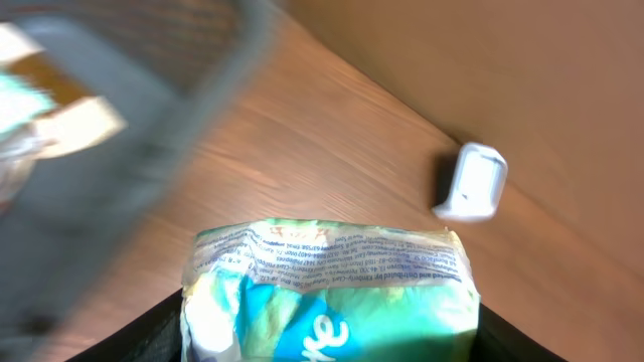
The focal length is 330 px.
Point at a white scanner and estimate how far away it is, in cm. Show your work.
Position in the image: (471, 181)
Edges: (460, 221), (492, 148)
Size in the image = √((492 - 460)² + (221 - 148)²) = 80 px
Actual size ≈ 13.7 cm
Depth = focal length · actual size / size in the image = 330 · 13.7 / 80 = 56.5 cm
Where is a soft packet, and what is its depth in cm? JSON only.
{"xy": [327, 292], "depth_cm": 6.8}
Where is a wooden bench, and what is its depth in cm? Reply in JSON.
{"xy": [332, 151], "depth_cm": 54.6}
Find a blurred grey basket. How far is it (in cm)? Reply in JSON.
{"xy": [151, 120], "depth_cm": 41.8}
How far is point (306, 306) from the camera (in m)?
0.066
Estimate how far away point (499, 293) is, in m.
0.636
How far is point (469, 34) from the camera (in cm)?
44.6
